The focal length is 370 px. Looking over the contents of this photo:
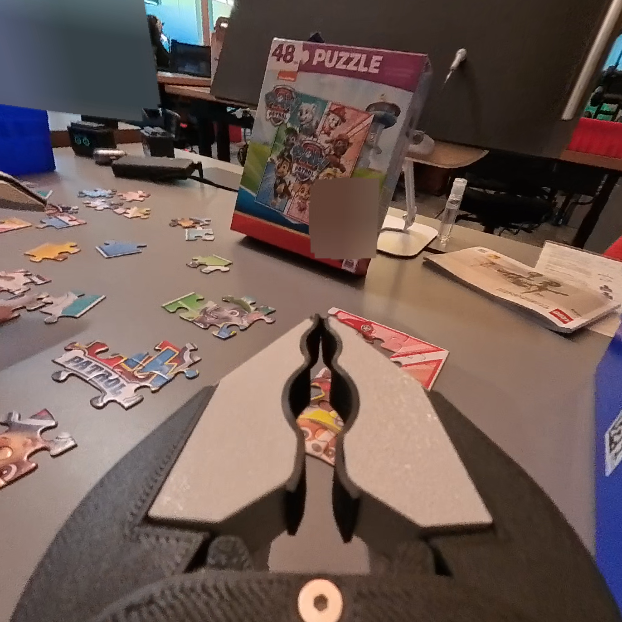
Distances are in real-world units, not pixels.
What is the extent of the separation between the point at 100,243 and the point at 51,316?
0.522 feet

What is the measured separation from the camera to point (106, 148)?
0.76m

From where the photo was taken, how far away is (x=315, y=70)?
0.42 m

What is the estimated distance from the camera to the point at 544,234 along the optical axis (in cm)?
322.2

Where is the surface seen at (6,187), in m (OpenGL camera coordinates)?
(-0.221, 0.086, -0.287)

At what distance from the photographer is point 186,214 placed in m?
0.56

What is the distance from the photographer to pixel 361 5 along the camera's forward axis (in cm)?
46.3

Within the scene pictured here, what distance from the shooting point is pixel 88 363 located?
0.26 m

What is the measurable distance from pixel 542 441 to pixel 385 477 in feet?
0.75

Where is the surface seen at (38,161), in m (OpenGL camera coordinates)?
(-0.445, 0.237, -0.650)

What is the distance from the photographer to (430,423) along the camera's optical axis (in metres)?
0.08

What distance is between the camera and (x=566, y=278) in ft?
1.64

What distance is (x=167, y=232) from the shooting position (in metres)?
0.49

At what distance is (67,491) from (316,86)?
1.399ft

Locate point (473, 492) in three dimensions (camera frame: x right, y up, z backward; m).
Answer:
(0.031, -0.035, -0.064)

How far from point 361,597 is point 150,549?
35 mm
